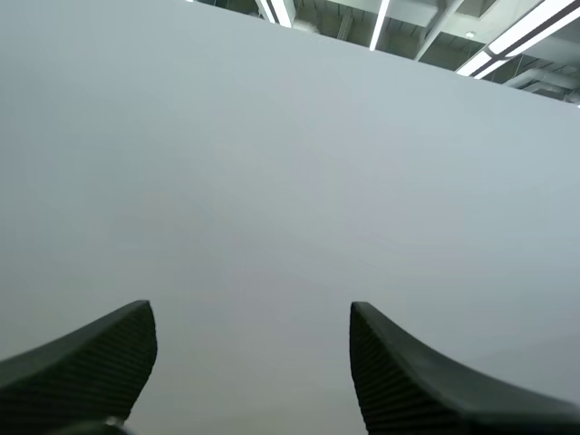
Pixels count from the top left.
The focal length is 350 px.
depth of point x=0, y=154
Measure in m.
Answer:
Around 0.495 m.
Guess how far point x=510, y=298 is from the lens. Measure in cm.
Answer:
Somewhere near 43.1 cm.
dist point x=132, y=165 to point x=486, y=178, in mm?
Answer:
453 mm or so.
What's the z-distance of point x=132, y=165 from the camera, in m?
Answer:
Point x=132, y=165 sits about 0.472 m away.
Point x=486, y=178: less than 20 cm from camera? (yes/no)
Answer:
No
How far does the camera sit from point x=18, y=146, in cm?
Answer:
The depth is 49.0 cm.
